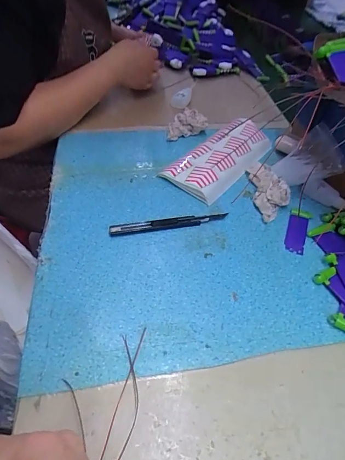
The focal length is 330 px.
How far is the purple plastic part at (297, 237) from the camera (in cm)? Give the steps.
Edges: (299, 215), (292, 252)
Real span parallel to the image plane ≈ 5.2 cm
Span in the image = √((299 − 292)² + (252 − 215)²) = 38 px
Distance = focal length × real span / span in the image = 330 × 5.2 / 38 = 45.2 cm
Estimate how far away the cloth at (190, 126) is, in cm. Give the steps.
Edges: (167, 131), (207, 120)
Real span parallel to the image plane ≈ 7.8 cm
Span in the image = √((207 − 167)² + (131 − 120)²) = 41 px
Distance = focal length × real span / span in the image = 330 × 7.8 / 41 = 62.8 cm
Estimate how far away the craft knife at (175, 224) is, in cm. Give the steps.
Edges: (108, 231), (225, 216)
Real span parallel to the image plane ≈ 16.3 cm
Span in the image = √((225 − 108)² + (231 − 216)²) = 118 px
Distance = focal length × real span / span in the image = 330 × 16.3 / 118 = 45.6 cm
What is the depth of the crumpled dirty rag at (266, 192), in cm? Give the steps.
Edges: (248, 169), (275, 218)
Real span parallel to the image plane ≈ 8.5 cm
Span in the image = √((275 − 248)² + (218 − 169)²) = 56 px
Distance = focal length × real span / span in the image = 330 × 8.5 / 56 = 50.1 cm
